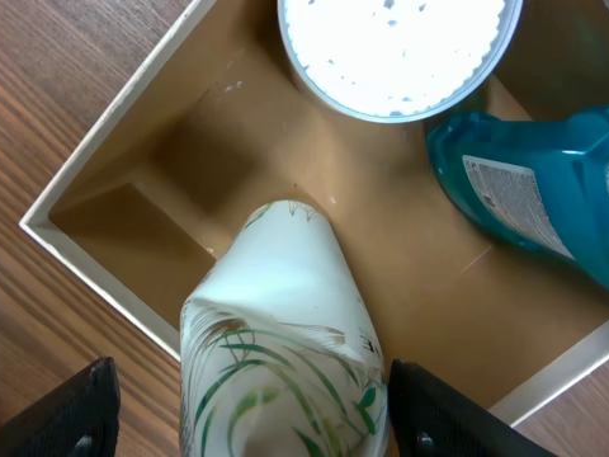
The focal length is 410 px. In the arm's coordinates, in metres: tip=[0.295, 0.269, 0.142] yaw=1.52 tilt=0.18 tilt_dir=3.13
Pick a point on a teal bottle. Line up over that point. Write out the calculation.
Teal bottle: at (562, 184)
Where the gripper would land: (267, 223)
Offset right in the image ~ 0.086 m
Offset up in the image ~ 0.040 m
Image right, in the arm's axes = (cos(yaw), sin(yaw)) = (cos(1.52), sin(1.52)) = (0.051, 0.999)
Image up, in the arm's axes = (-sin(yaw), cos(yaw)) = (-0.999, 0.051)
Move = offset right * image right + offset up * image up = 0.086 * (0.051, 0.999) + 0.040 * (-0.999, 0.051) = (-0.036, 0.088) m
Target = tip + move = (0.295, 0.269) + (-0.036, 0.088) = (0.259, 0.357) m
Distance to move = sqrt((-0.036)**2 + 0.088**2) = 0.095 m
Lined up before the move (within 0.02 m)? 0.095 >= 0.02, so no
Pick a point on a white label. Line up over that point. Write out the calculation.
White label: at (503, 182)
Where the gripper would land: (267, 223)
Offset right in the image ~ 0.090 m
Offset up in the image ~ 0.037 m
Image right, in the arm's axes = (cos(yaw), sin(yaw)) = (cos(1.52), sin(1.52)) = (0.051, 0.999)
Image up, in the arm's axes = (-sin(yaw), cos(yaw)) = (-0.999, 0.051)
Move = offset right * image right + offset up * image up = 0.090 * (0.051, 0.999) + 0.037 * (-0.999, 0.051) = (-0.032, 0.092) m
Target = tip + move = (0.295, 0.269) + (-0.032, 0.092) = (0.263, 0.361) m
Distance to move = sqrt((-0.032)**2 + 0.092**2) = 0.097 m
Lined up before the move (within 0.02 m)? 0.097 >= 0.02, so no
